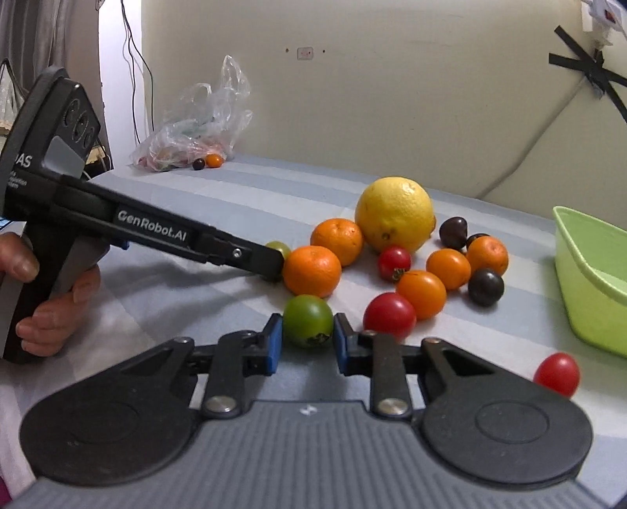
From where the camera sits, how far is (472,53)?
0.301 meters

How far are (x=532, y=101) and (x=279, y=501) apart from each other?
0.490m

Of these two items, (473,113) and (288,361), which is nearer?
(288,361)

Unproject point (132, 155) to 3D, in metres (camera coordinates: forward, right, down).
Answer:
(0.555, -0.402, -0.222)

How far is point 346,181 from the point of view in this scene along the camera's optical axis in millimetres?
426

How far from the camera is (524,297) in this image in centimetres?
17.9

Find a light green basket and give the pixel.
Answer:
(591, 274)

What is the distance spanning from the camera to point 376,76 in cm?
39.6

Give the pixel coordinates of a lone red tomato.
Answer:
[557,374]

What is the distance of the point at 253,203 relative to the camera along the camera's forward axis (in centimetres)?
34.5

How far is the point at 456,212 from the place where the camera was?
32.8 centimetres

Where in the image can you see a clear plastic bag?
(196,128)

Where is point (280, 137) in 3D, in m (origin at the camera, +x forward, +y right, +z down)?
(0.541, -0.054, -0.225)

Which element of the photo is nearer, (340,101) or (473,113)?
(473,113)

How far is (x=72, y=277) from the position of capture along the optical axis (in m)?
0.117

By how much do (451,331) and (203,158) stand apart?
1.682 feet

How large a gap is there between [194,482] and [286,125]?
563 millimetres

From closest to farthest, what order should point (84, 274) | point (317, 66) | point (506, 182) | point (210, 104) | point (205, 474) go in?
point (205, 474) < point (84, 274) < point (506, 182) < point (317, 66) < point (210, 104)

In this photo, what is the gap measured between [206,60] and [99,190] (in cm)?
60.1

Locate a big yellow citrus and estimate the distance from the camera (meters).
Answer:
(394, 213), 0.201 meters

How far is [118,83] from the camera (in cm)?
60.4
